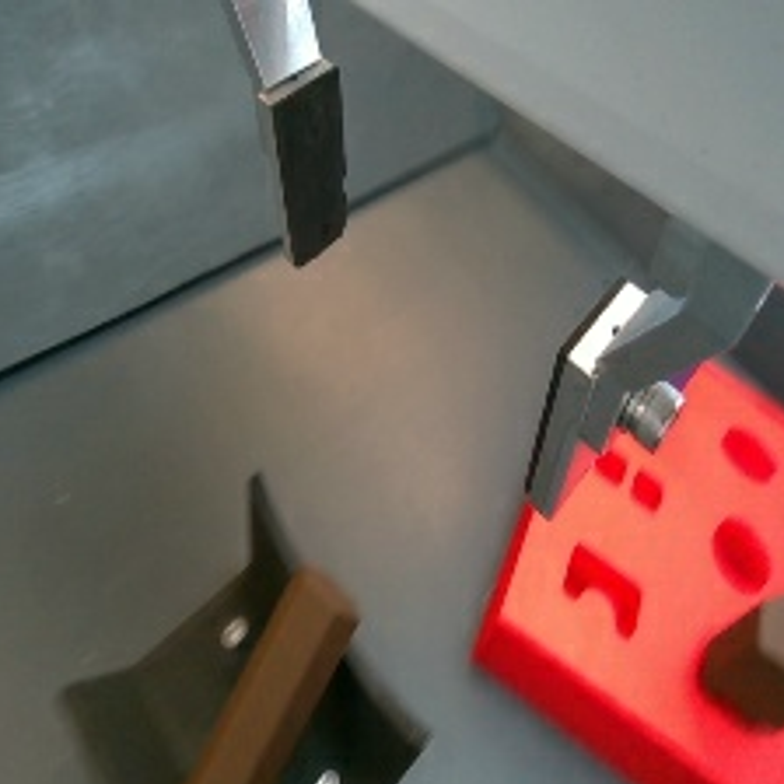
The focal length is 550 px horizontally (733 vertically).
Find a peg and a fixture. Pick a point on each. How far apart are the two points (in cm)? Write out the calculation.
Peg: at (260, 729), depth ≈ 22.3 cm
Fixture: at (155, 719), depth ≈ 26.5 cm
Difference across the image ≈ 6.3 cm
Depth difference = 26.5 - 22.3 = 4.2 cm
Distance = √(difference across the image² + depth difference²) = √(6.3² + 4.2²) = 7.6 cm
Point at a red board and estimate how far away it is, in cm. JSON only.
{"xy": [656, 631], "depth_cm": 29.5}
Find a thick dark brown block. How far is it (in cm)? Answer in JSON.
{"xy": [782, 659], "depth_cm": 24.4}
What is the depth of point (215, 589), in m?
0.306
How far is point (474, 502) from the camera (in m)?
0.369
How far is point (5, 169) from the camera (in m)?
0.324
